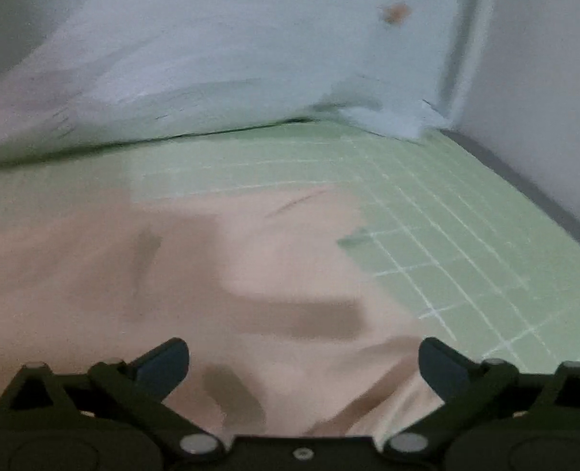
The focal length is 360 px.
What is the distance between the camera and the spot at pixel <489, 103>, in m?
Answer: 0.495 m
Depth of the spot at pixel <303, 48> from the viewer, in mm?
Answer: 388 mm
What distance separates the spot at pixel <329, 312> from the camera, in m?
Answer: 0.240 m
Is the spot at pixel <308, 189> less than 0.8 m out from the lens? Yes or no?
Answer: yes
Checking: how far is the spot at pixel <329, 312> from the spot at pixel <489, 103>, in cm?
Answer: 48.0 cm
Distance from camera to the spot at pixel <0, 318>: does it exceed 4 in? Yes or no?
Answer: yes
